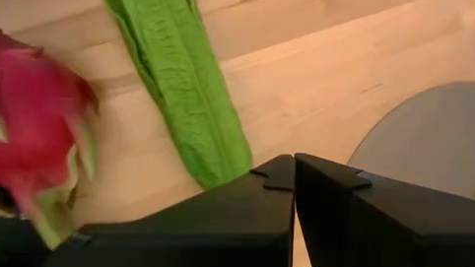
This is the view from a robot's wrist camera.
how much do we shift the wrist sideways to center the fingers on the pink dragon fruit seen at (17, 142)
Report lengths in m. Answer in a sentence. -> The TCP must translate sideways to align with the pink dragon fruit seen at (17, 142), by 0.155 m left.
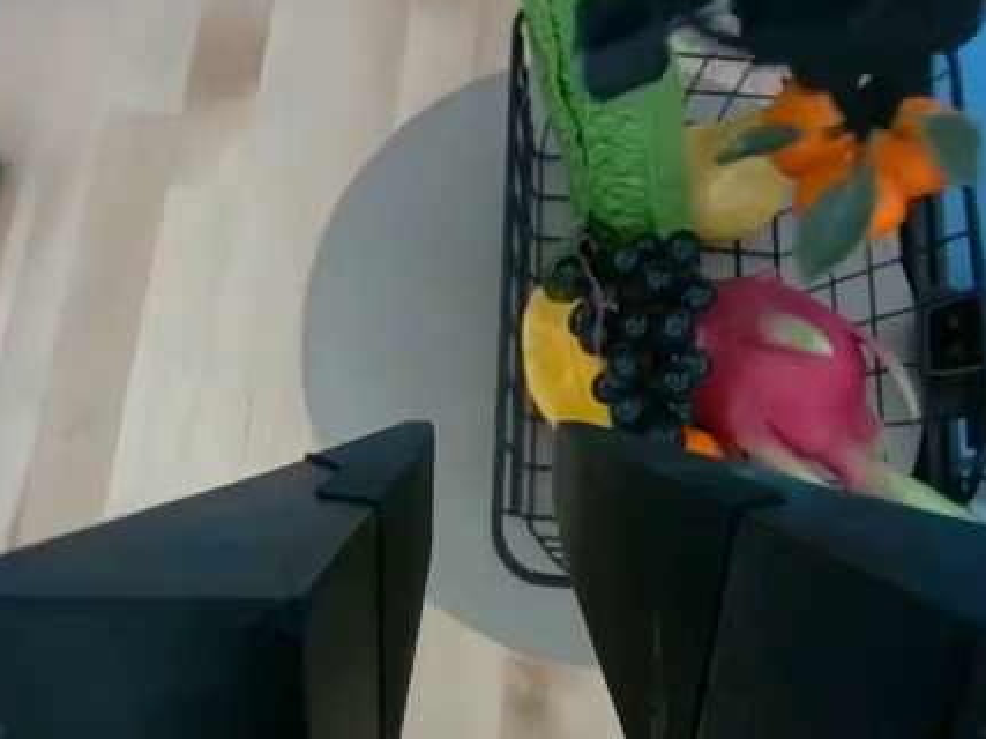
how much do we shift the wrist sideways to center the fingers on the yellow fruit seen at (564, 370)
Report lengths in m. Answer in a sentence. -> The TCP must translate sideways to align with the yellow fruit seen at (564, 370), by 0.061 m right.
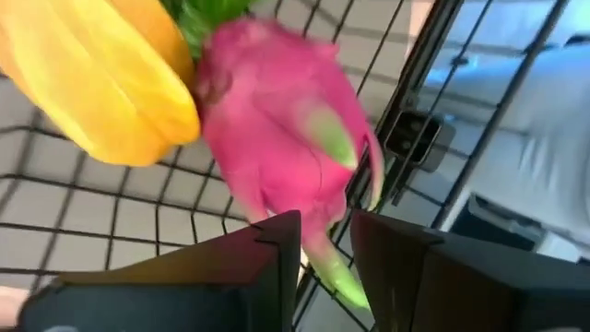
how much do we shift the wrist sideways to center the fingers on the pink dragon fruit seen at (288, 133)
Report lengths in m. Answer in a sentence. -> The TCP must translate sideways to align with the pink dragon fruit seen at (288, 133), by 0.015 m left.
